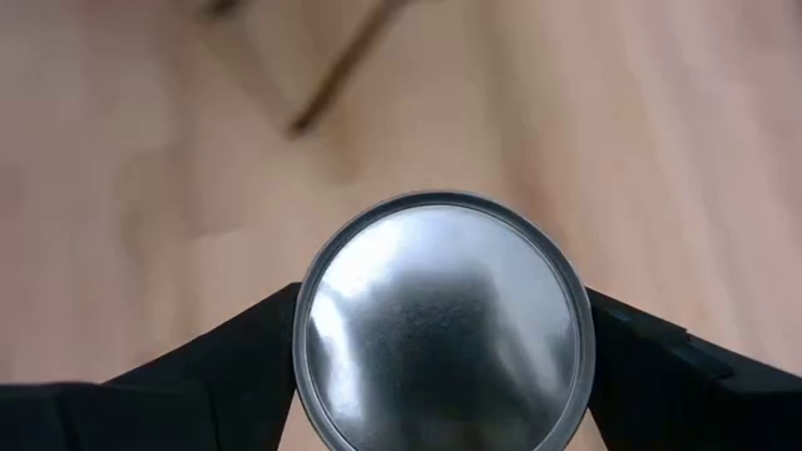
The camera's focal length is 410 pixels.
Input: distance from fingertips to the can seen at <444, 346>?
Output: 25 millimetres from the fingertips.
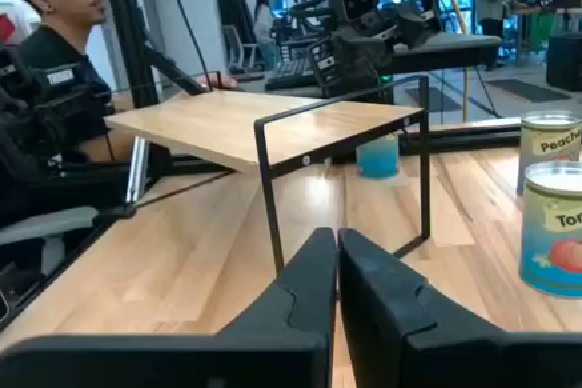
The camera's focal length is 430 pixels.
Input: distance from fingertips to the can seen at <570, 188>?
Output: 311 millimetres from the fingertips.
